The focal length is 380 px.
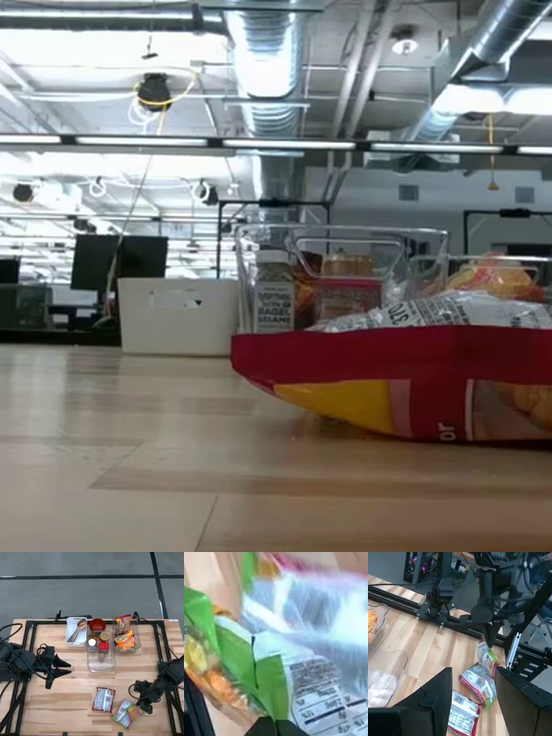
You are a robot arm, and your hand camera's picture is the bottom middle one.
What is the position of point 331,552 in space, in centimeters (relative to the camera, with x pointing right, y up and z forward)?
(3.6, 6.0, 25.7)

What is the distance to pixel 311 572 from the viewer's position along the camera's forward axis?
22.9 cm

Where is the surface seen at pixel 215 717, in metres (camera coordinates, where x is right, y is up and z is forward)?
(-0.050, -0.061, 0.305)

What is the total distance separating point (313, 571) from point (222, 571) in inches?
3.79

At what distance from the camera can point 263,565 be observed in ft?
0.798

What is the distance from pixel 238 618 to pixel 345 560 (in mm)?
90

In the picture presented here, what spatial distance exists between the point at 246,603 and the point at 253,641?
13.1cm

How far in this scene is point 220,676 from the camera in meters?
0.120

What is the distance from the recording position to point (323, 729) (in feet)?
0.408

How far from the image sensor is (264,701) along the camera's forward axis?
11.0 cm

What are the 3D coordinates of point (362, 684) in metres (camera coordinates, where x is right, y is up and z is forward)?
(0.047, -0.023, 0.211)

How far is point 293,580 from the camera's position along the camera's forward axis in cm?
22.9

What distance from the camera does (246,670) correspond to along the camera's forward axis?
0.381 feet

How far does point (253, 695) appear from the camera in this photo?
4.44 inches

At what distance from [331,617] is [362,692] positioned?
45 millimetres

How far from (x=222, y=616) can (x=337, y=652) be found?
0.104 m

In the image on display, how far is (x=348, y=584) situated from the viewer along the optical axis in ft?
0.717
